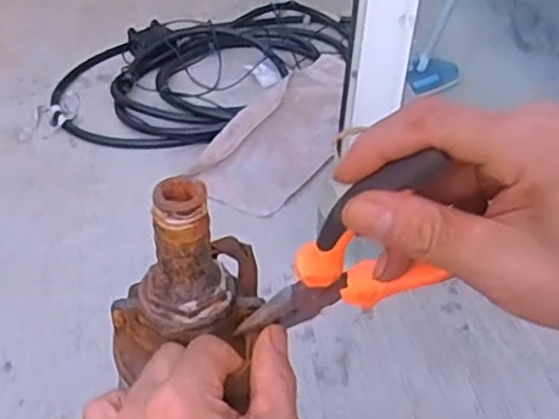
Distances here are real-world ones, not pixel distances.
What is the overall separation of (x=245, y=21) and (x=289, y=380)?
183.8cm

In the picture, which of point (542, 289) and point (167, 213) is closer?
point (542, 289)

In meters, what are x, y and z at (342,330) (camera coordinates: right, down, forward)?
(0.109, 0.217, 1.259)

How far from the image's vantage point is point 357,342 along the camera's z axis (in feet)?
4.05

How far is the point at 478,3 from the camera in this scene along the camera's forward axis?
229.1 centimetres

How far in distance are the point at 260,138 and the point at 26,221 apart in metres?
0.60

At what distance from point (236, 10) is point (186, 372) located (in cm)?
209.5

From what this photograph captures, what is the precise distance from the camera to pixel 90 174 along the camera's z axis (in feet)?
5.17

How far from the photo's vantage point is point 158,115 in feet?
5.67

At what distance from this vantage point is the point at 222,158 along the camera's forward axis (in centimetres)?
159.8

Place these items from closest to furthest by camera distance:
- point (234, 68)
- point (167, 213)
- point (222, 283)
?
1. point (167, 213)
2. point (222, 283)
3. point (234, 68)

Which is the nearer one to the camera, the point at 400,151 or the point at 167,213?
the point at 400,151

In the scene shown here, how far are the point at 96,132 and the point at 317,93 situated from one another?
1.836 feet

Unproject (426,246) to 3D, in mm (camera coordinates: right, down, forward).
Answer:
(54, 14, 263)

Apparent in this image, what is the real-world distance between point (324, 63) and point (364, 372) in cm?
99.7

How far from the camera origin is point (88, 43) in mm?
1998

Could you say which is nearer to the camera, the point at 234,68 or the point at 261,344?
the point at 261,344

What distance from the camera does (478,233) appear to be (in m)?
0.26

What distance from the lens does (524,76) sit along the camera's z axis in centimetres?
210.3

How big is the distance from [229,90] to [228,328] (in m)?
1.56

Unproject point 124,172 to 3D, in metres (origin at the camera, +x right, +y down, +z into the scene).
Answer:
(-0.367, -0.088, 1.597)

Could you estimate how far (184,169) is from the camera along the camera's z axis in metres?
1.60

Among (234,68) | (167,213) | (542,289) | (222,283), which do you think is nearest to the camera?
(542,289)
